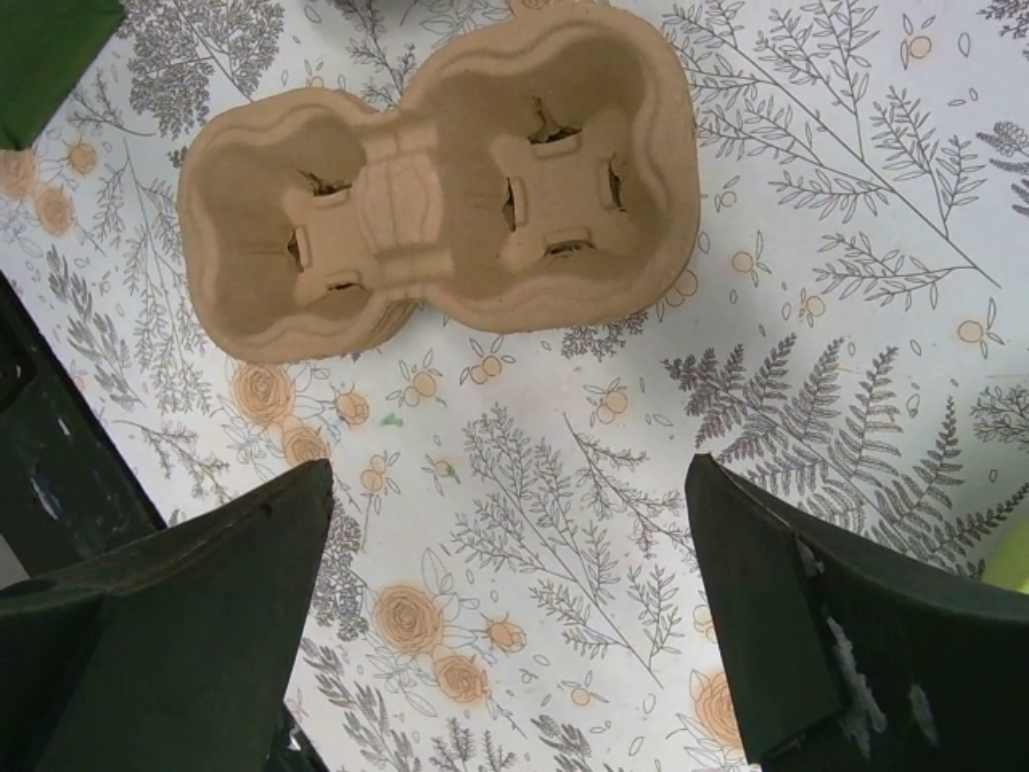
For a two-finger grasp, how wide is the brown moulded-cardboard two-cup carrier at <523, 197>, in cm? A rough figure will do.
9

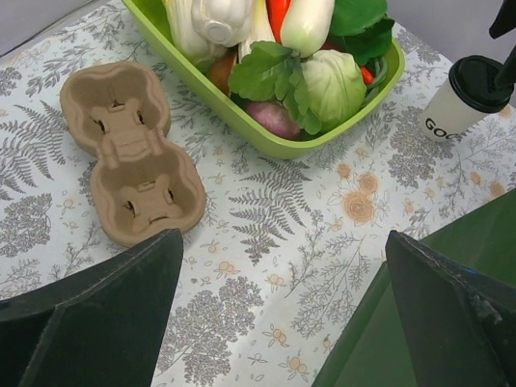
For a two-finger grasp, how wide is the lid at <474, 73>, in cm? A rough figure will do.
9

